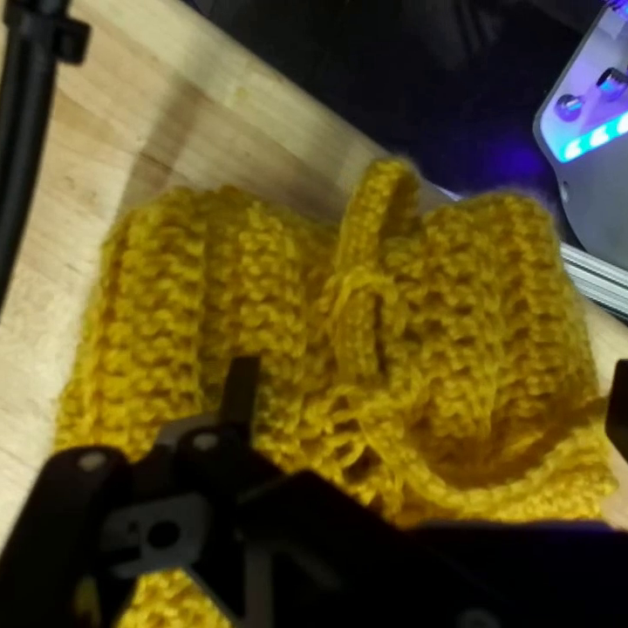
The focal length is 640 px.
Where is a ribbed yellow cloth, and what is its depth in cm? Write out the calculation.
Position in the image: (407, 317)
Edges: (100, 276), (596, 387)
Apparent size = √((596 - 100)² + (387 - 276)²) = 508 px
Physical size ≈ 13.7 cm
Distance = focal length · physical size / apparent size = 640 · 13.7 / 508 = 17.3 cm
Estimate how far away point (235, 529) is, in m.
0.10
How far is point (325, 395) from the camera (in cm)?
16.4
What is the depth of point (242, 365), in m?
0.15
